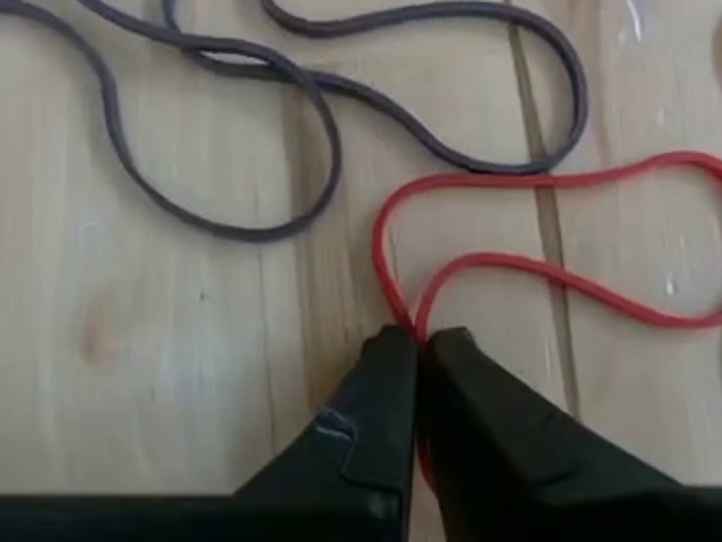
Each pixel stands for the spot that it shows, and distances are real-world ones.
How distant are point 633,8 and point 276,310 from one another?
0.292 feet

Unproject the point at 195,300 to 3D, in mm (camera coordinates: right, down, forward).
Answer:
(-28, 5, 110)

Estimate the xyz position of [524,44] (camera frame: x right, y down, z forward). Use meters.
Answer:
(0.031, -0.043, 0.120)

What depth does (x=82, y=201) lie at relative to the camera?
0.365ft

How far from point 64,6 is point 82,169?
0.03 metres

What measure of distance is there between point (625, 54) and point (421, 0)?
40mm

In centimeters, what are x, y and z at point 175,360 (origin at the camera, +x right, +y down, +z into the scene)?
(-3.1, 1.5, 10.9)

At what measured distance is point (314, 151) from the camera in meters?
0.12

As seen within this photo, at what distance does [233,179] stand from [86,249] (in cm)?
2.8

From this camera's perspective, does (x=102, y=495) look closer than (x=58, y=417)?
Yes

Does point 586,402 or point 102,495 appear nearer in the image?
point 102,495

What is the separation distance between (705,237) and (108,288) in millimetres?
106

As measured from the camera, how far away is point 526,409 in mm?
76

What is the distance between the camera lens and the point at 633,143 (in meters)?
0.12

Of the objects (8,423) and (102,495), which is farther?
(8,423)

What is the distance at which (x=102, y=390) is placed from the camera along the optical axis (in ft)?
0.35

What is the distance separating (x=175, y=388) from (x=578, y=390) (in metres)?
0.07

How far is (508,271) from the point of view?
11.4cm

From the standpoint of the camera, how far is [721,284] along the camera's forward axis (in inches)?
4.53

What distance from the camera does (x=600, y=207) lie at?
11.6cm

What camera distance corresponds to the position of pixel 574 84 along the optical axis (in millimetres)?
119
